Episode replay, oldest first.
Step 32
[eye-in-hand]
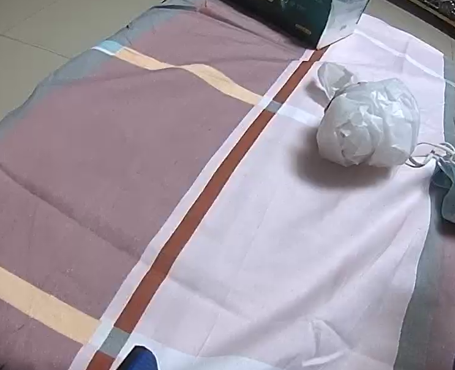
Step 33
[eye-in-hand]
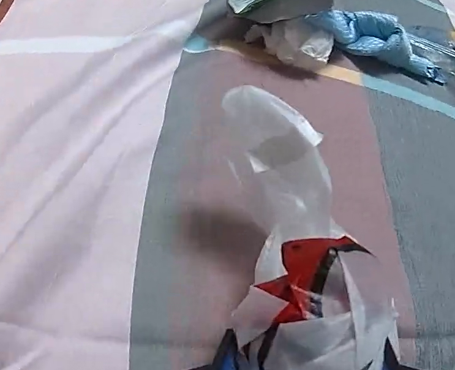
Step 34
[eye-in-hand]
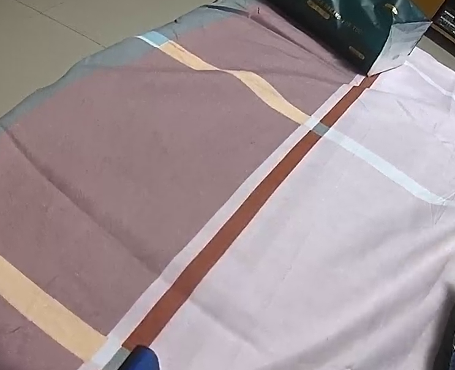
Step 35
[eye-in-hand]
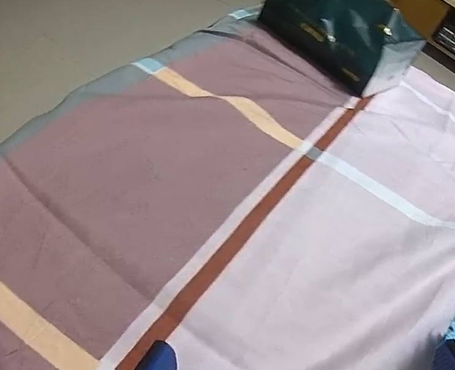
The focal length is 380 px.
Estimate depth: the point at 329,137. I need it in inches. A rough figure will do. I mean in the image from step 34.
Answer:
10
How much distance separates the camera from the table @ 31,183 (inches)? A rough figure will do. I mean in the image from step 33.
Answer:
6
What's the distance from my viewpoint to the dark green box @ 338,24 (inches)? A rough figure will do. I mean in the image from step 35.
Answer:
13
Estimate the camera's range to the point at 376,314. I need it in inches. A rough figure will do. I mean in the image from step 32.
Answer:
8
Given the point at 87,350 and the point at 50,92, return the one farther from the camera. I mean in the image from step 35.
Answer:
point at 50,92
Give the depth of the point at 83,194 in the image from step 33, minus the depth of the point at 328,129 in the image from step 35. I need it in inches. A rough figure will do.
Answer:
-6
